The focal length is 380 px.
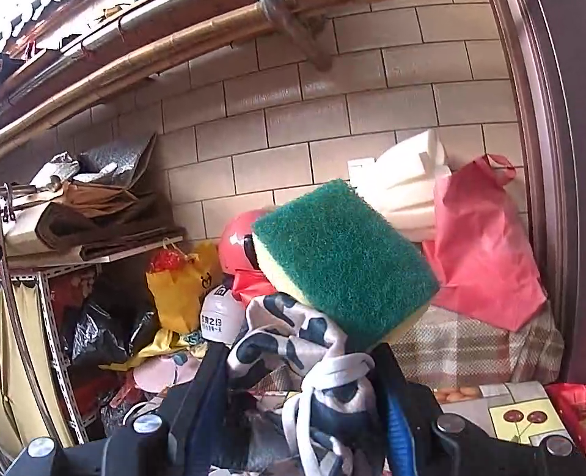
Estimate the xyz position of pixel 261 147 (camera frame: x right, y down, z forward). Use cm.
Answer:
(-10.5, -30.0, 122.7)

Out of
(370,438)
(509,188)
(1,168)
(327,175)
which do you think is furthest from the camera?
(1,168)

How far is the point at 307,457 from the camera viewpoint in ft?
0.259

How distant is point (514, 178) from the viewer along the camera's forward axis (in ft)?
2.994

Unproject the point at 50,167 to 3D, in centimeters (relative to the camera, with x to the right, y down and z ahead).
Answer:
(-80.7, -24.2, 105.8)

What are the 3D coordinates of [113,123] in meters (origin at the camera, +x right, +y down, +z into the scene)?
(-0.752, -0.487, 1.409)

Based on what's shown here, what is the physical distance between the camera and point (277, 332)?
106mm

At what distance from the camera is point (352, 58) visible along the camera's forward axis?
43.07 inches

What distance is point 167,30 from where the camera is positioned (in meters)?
0.848

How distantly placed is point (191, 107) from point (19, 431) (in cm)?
161.5

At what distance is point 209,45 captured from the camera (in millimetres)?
835

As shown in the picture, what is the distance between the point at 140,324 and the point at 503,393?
40.82 inches

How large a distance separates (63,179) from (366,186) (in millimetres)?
895

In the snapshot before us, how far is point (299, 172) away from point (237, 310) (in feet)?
1.555

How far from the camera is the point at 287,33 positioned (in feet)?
2.547

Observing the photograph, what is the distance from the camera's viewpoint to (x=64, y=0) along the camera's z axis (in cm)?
130.6

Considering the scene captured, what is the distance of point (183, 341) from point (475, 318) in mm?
869

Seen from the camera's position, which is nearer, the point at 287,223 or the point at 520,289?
the point at 287,223

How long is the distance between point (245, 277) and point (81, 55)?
31.17 inches

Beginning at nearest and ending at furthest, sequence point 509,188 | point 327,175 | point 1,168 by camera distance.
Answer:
point 509,188 < point 327,175 < point 1,168

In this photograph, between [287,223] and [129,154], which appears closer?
[287,223]

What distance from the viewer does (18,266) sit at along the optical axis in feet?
3.133

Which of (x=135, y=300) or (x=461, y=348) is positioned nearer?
(x=461, y=348)
